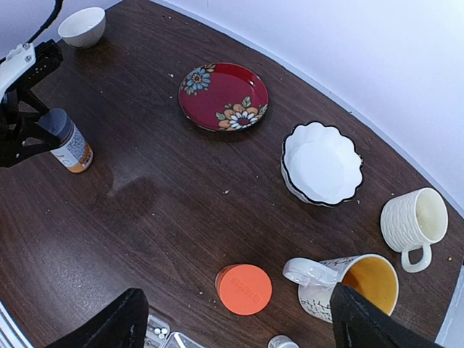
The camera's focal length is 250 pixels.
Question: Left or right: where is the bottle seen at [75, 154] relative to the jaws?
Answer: left

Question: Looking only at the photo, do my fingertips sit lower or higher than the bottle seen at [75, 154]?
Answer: lower

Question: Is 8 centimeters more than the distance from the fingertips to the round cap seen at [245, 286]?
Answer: no

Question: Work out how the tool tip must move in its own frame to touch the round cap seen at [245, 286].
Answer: 0.8 centimeters right, 10.2 centimeters down, 9.5 centimeters forward

